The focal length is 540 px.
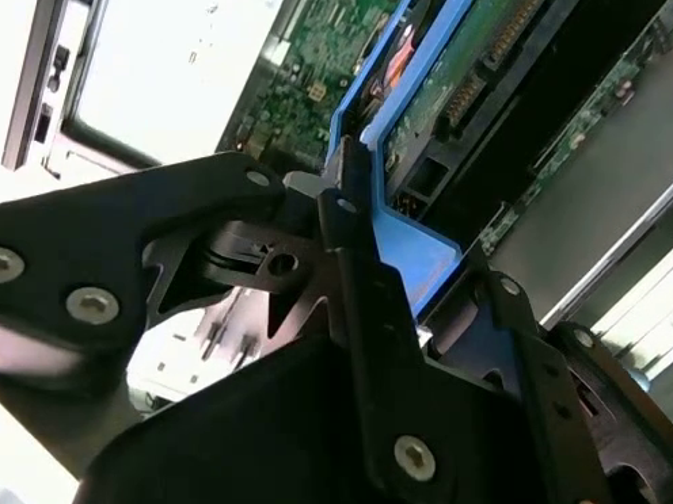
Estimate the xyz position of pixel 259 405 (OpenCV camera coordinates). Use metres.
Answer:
(-0.010, 0.020, 0.070)

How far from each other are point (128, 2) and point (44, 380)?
0.817 feet

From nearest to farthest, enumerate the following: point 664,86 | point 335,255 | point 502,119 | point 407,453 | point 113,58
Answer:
point 407,453 → point 335,255 → point 502,119 → point 113,58 → point 664,86

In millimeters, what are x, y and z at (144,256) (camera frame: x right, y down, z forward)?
(-31, 1, 89)

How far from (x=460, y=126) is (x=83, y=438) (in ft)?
0.328

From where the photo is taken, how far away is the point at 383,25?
0.389m

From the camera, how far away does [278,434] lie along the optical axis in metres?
0.067

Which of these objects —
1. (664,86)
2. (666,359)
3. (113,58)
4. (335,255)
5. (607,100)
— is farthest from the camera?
(666,359)

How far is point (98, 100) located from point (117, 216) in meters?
0.242

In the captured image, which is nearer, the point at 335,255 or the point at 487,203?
the point at 335,255

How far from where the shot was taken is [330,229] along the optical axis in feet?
0.344

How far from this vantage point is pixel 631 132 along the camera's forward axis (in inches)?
14.85

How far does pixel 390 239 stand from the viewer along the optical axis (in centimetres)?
13.0

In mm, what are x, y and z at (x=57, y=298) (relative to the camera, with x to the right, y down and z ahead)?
(-34, 6, 68)

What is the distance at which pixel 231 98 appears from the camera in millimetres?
288

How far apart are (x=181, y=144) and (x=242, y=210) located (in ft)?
0.726

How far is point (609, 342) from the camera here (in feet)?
1.867

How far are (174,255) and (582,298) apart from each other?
30.0 centimetres

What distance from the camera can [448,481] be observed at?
2.58 inches

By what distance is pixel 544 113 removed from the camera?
0.121m

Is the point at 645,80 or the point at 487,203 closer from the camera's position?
the point at 487,203

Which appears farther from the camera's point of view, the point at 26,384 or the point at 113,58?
the point at 113,58

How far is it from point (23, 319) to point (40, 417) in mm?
12
